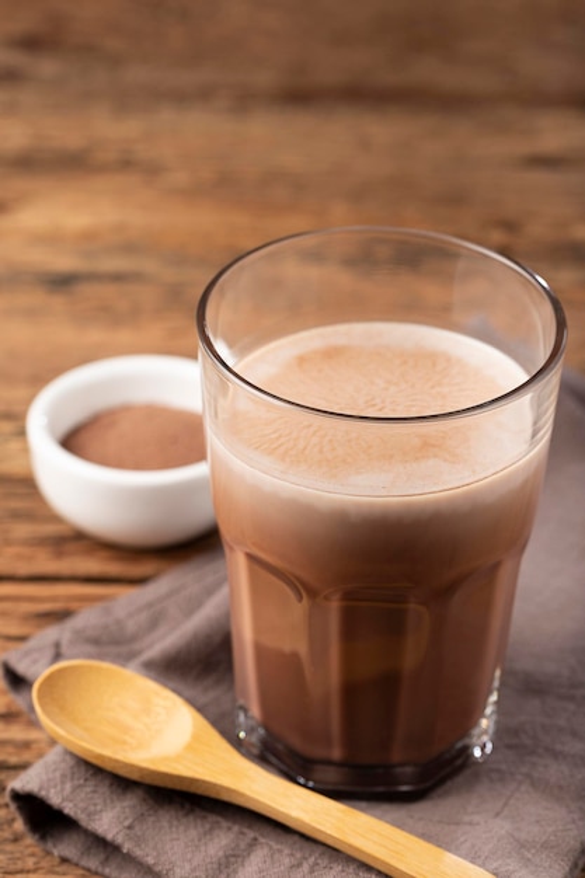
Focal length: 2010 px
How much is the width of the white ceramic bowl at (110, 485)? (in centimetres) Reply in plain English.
The estimated width of the white ceramic bowl at (110, 485) is 5.7 cm.
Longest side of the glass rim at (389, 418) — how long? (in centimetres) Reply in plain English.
The real-world length of the glass rim at (389, 418) comes to approximately 8.4 cm.
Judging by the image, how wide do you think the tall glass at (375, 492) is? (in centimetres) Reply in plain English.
The estimated width of the tall glass at (375, 492) is 7.8 cm.
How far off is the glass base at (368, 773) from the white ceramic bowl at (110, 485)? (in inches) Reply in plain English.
The direct distance between the white ceramic bowl at (110, 485) and the glass base at (368, 773) works out to 4.8 in.
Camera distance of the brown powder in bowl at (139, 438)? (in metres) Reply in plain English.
Along the camera's viewing axis, the brown powder in bowl at (139, 438) is 0.605 m out.
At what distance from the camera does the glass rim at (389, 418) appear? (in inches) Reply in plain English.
The depth of the glass rim at (389, 418) is 17.2 in.
